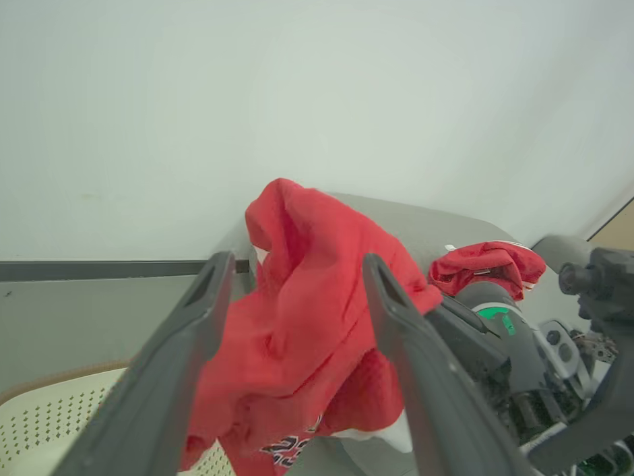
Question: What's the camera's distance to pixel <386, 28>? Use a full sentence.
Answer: Pixel <386, 28> lies at roughly 60.9 centimeters from the camera.

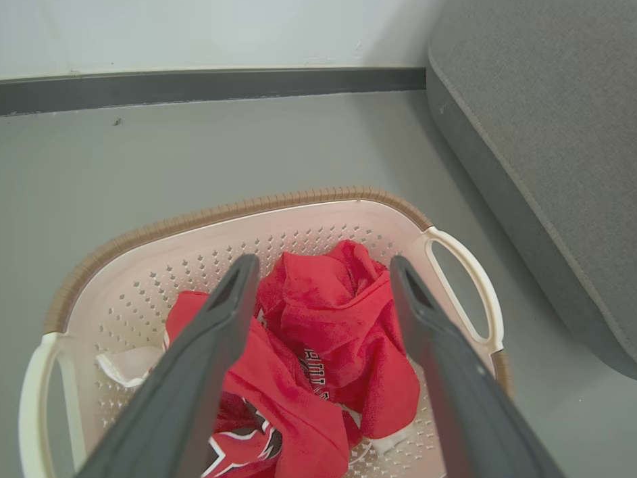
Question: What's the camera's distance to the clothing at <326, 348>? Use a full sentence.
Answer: The clothing at <326, 348> lies at roughly 27.4 centimeters from the camera.

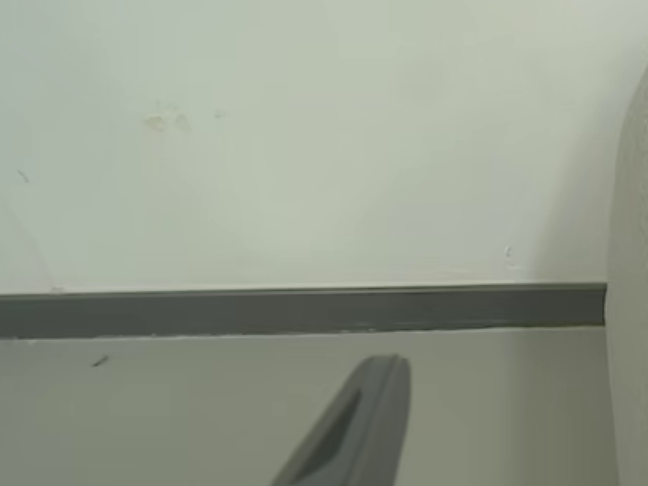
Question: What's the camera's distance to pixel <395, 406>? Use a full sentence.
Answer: Pixel <395, 406> lies at roughly 10.3 centimeters from the camera.

